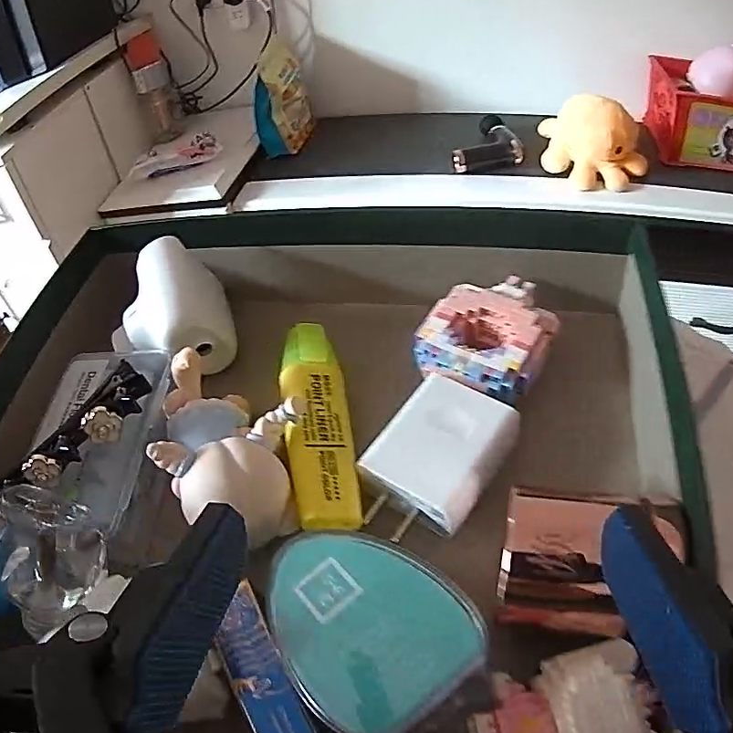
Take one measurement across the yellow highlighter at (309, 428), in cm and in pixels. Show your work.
Physical span ~ 2.4 cm
Edges: (285, 432), (349, 423)
Span in the image = sqrt((349 - 285)**2 + (432 - 423)**2) = 65 px
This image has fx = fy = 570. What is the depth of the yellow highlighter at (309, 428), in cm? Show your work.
Depth = focal length * physical span / span in the image = 570 * 2.4 / 65 = 21.0 cm
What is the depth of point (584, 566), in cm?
14.5
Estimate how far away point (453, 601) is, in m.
0.148
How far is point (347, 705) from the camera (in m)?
0.130
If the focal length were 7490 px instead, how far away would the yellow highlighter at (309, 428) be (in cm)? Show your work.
Depth = focal length * physical span / span in the image = 7490 * 2.4 / 65 = 276.6 cm
